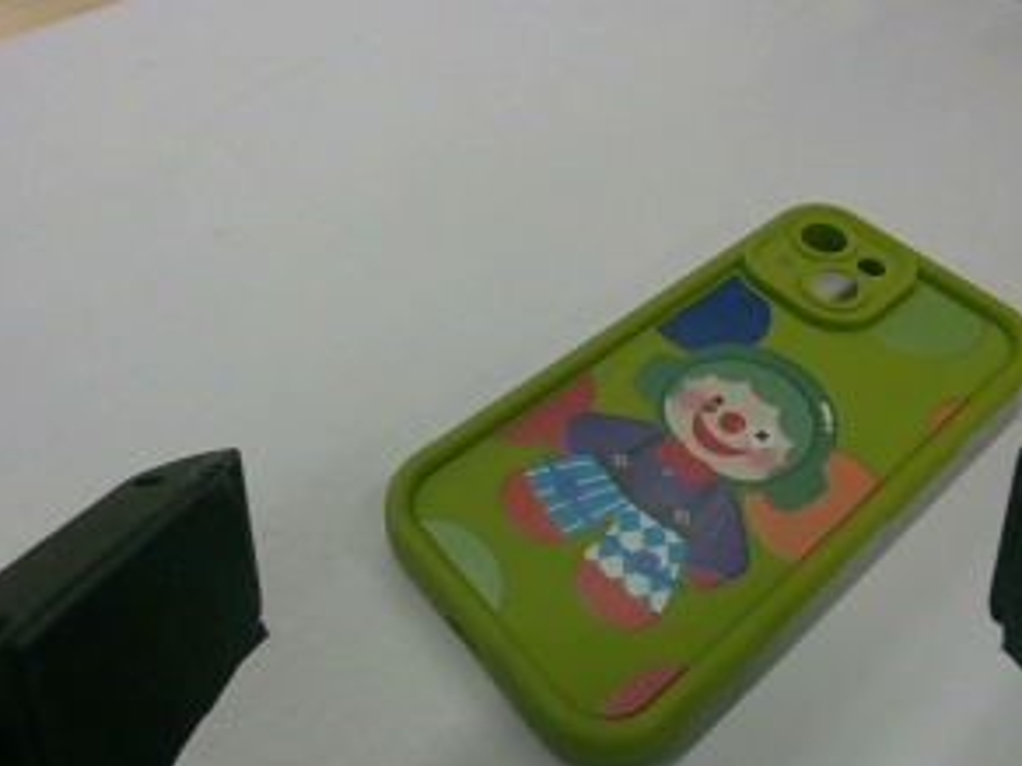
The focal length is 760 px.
- distance camera the case
- Approx. 16.6 centimeters
- the case, width
- Approx. 7.7 centimeters
